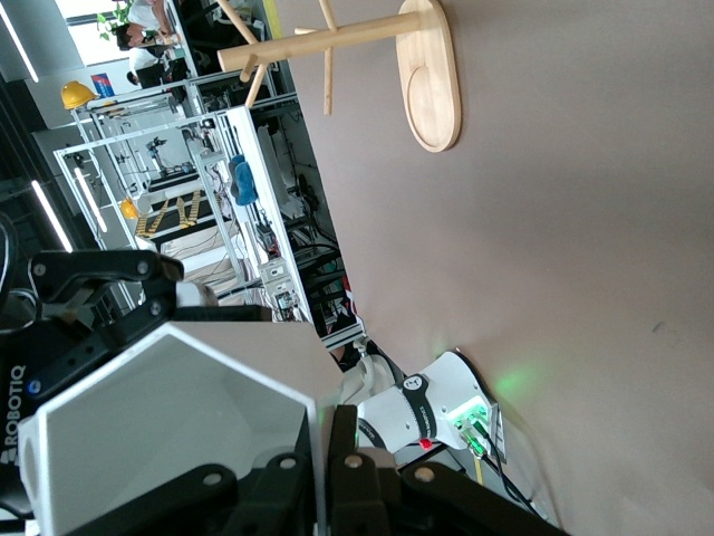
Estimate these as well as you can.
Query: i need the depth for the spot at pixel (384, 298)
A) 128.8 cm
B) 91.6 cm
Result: A
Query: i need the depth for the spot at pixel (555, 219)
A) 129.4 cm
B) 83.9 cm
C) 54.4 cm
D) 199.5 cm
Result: C
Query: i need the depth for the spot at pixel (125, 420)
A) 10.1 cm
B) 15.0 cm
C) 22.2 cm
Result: B
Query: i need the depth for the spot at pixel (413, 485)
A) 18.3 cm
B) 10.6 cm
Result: B
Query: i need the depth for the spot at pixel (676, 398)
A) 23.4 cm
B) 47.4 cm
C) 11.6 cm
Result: B
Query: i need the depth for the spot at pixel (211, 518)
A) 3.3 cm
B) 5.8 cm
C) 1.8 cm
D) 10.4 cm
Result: D
